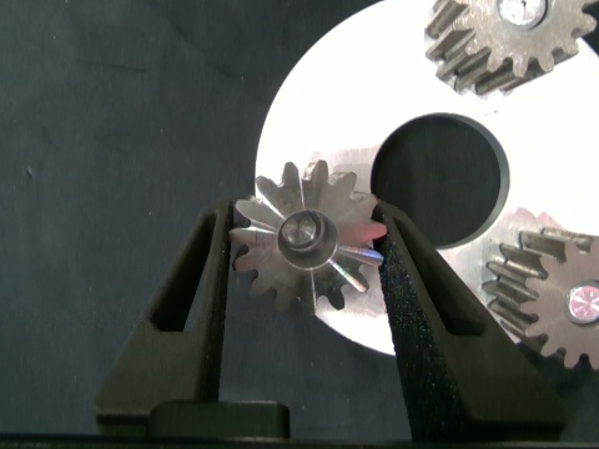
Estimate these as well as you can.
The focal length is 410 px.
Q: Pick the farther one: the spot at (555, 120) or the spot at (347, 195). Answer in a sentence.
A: It would be the spot at (555, 120).
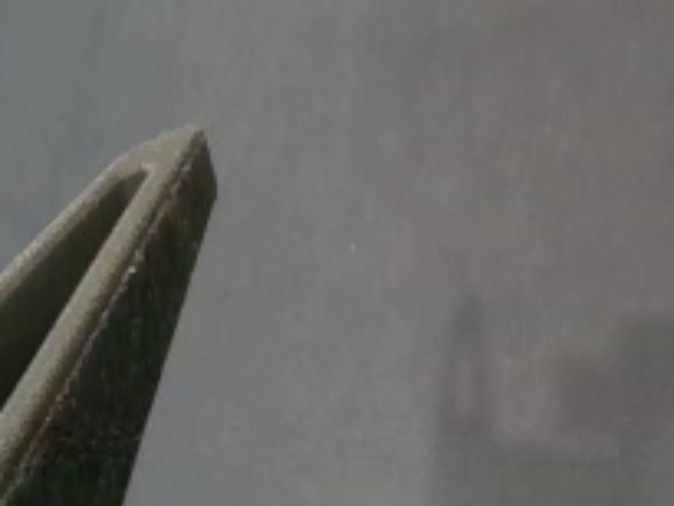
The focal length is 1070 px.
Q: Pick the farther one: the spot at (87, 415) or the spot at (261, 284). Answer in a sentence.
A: It would be the spot at (261, 284).
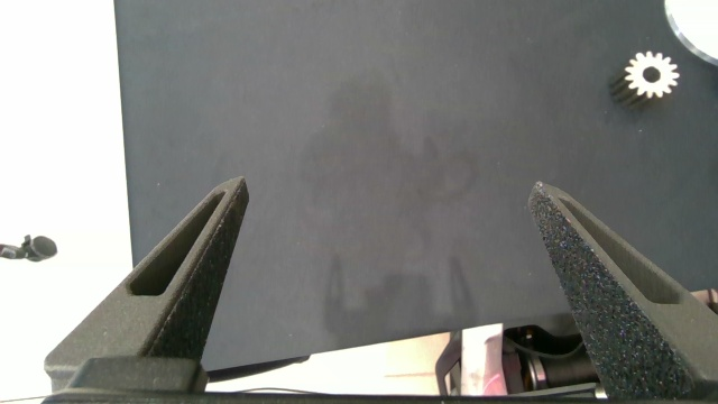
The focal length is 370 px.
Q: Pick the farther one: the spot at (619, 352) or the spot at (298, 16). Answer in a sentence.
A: It would be the spot at (298, 16).
